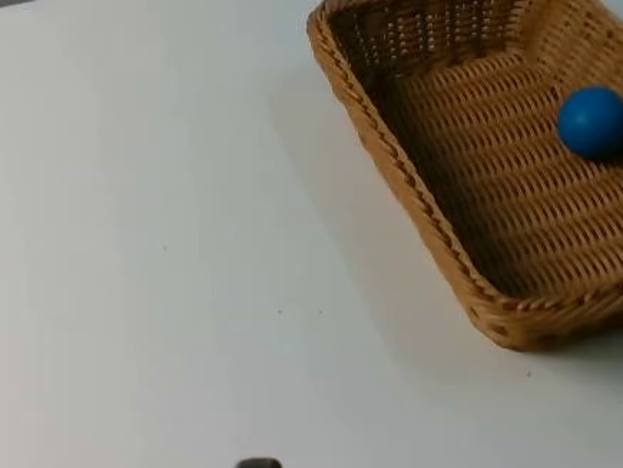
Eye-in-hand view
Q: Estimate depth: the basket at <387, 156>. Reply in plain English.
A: The basket at <387, 156> lies at roughly 50.5 cm from the camera.
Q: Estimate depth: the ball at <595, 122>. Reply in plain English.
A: The ball at <595, 122> lies at roughly 56.4 cm from the camera.
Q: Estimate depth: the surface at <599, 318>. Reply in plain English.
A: The surface at <599, 318> lies at roughly 44.4 cm from the camera.
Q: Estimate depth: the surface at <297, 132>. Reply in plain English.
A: The surface at <297, 132> lies at roughly 60.9 cm from the camera.
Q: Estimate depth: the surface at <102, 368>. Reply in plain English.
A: The surface at <102, 368> lies at roughly 47.3 cm from the camera.
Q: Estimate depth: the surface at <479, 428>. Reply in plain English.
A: The surface at <479, 428> lies at roughly 44.2 cm from the camera.
